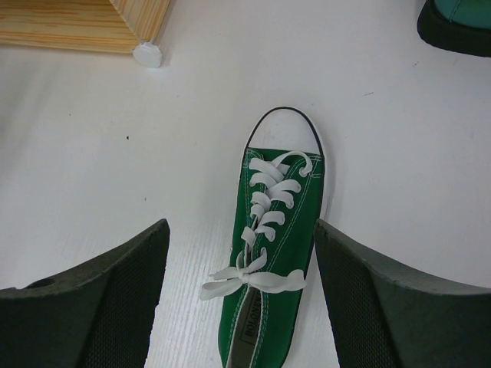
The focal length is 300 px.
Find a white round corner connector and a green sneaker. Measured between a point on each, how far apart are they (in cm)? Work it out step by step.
White round corner connector: pixel (147, 54), depth ≈ 38.4 cm
Green sneaker: pixel (281, 197), depth ≈ 26.2 cm
Offset across the image ≈ 23.8 cm
Depth offset = 38.4 - 26.2 = 12.2 cm
Straight-line distance = √(offset across the image² + depth offset²) = √(23.8² + 12.2²) = 26.7 cm
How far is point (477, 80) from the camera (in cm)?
31.6
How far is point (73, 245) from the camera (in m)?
0.347
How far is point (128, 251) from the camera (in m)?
0.103
